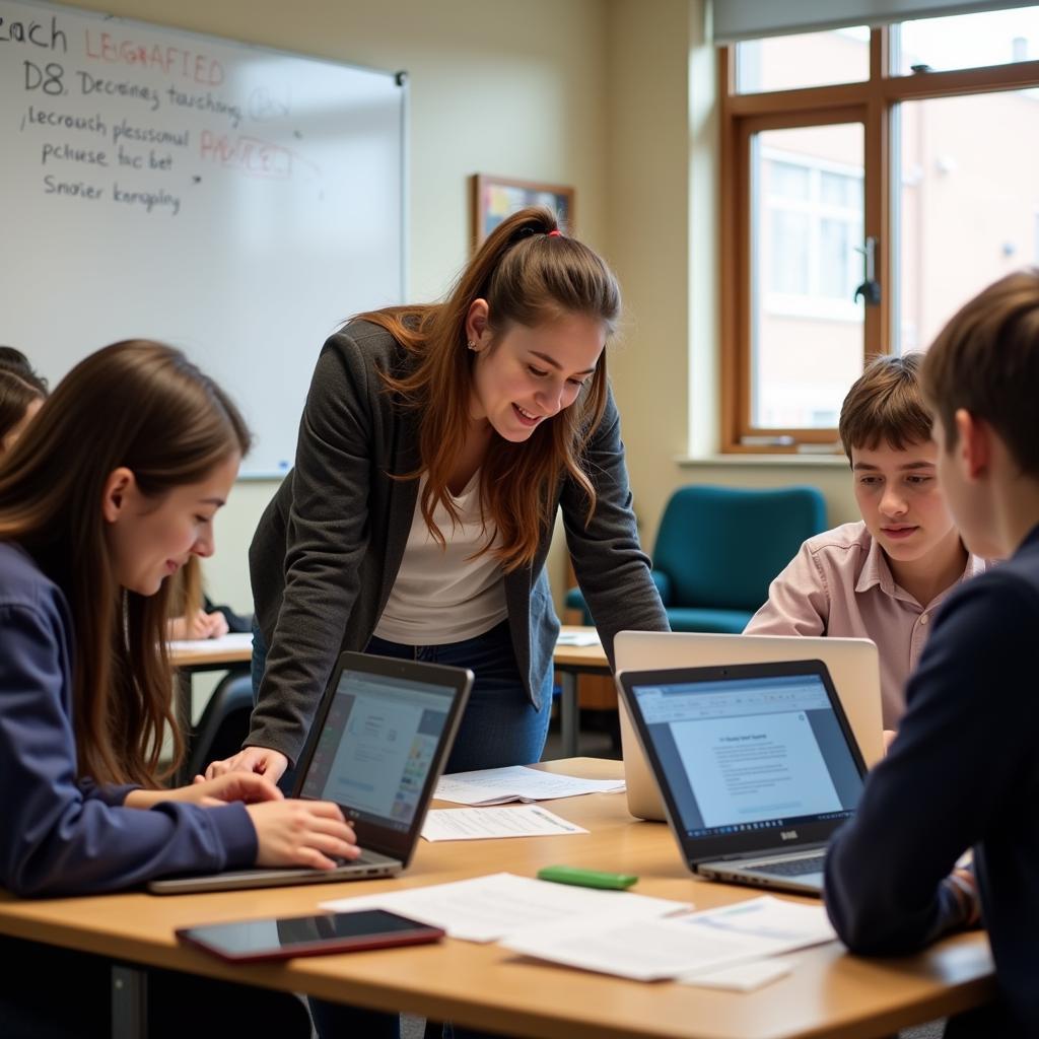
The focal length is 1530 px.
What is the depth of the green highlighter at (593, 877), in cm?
151.7
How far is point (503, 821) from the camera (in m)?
1.81
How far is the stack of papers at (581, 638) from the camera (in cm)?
371.5
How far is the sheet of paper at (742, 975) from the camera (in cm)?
119.6
